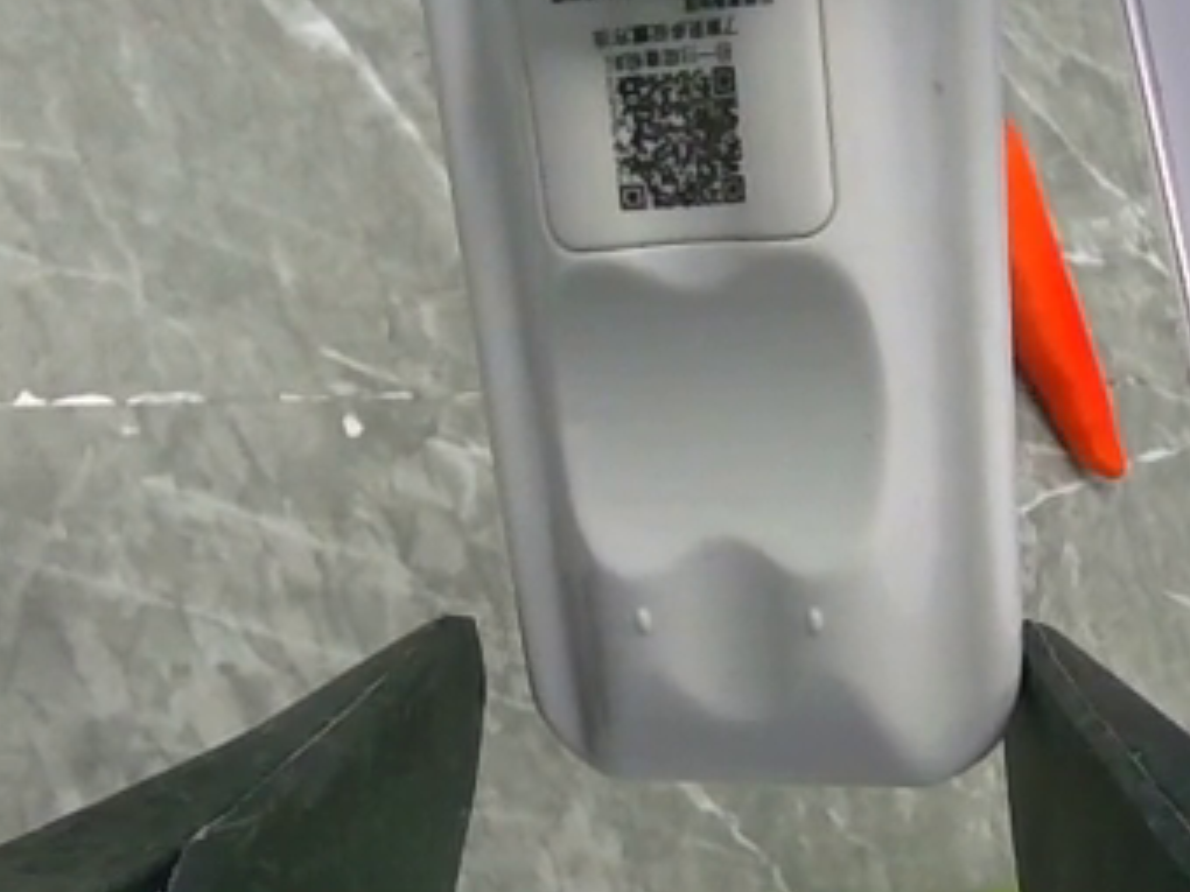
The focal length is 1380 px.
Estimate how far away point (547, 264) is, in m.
0.116
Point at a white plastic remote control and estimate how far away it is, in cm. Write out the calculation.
Location: (729, 183)
Edges: (461, 226), (1000, 208)
Span in the image = sqrt((1000 - 461)^2 + (226 - 208)^2) = 539 px
True span ≈ 4.6 cm
Distance = focal length * true span / span in the image = 1380 * 4.6 / 539 = 11.8 cm
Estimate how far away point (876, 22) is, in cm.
10.8
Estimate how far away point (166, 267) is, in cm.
36.9
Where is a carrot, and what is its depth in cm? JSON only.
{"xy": [1055, 355], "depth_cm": 58.6}
